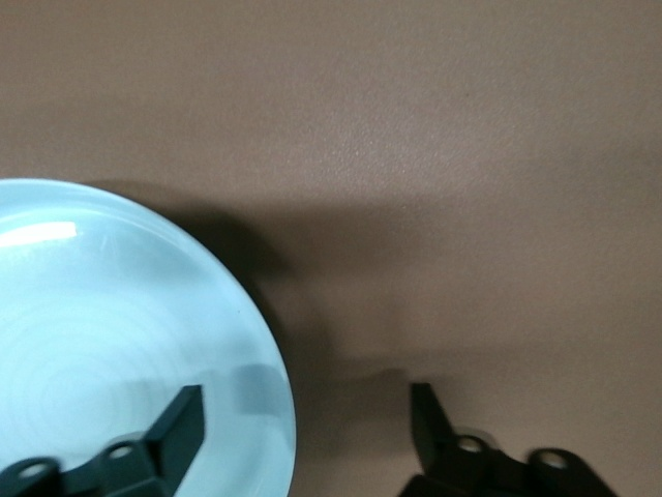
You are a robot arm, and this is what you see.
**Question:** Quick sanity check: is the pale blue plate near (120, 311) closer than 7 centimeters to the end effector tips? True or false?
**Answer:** false

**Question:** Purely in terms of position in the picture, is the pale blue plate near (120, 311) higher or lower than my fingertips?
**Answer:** higher

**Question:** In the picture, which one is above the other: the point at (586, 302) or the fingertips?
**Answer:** the point at (586, 302)

